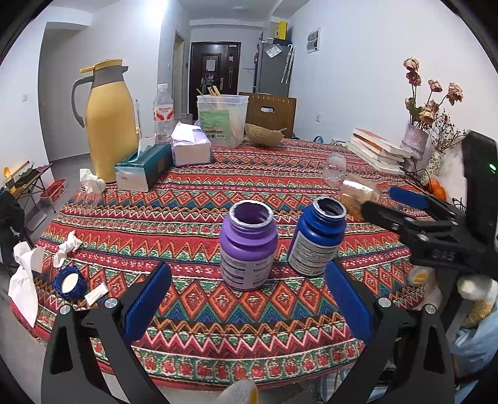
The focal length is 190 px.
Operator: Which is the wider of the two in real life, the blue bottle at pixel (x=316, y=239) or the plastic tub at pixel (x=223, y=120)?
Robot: The plastic tub.
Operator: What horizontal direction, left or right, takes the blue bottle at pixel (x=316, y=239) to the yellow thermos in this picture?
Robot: Left.
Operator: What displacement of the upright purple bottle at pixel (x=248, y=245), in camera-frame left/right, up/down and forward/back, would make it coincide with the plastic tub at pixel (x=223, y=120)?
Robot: Left by 77 mm / up by 311 mm / forward by 376 mm.
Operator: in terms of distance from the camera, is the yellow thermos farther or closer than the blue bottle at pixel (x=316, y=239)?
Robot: Farther.
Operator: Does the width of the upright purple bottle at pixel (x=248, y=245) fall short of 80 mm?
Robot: Yes.
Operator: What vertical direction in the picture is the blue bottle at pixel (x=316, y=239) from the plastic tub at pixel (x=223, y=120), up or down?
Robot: Down.
